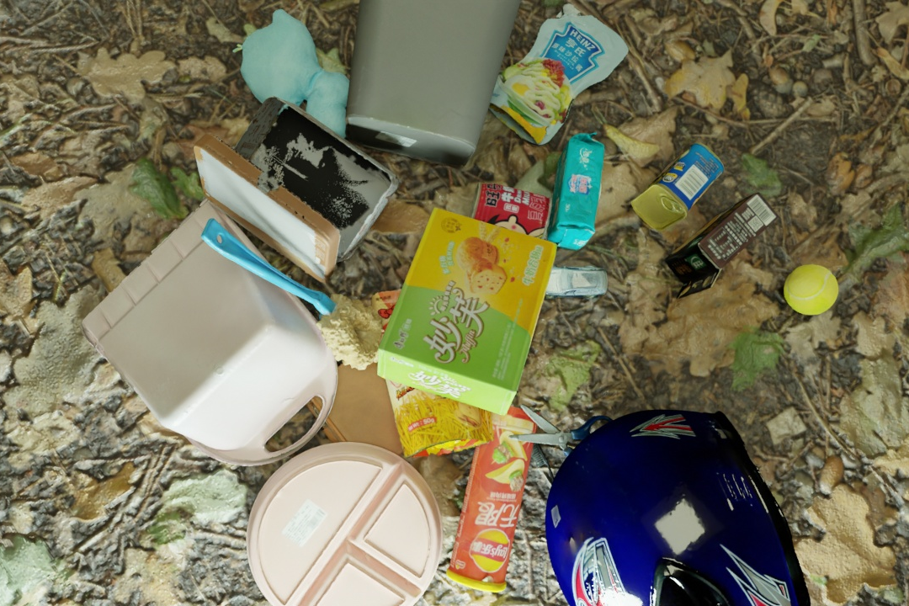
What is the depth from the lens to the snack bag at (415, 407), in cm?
92.3
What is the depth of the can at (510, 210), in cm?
96.1
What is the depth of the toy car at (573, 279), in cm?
97.9
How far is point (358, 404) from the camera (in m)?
0.916
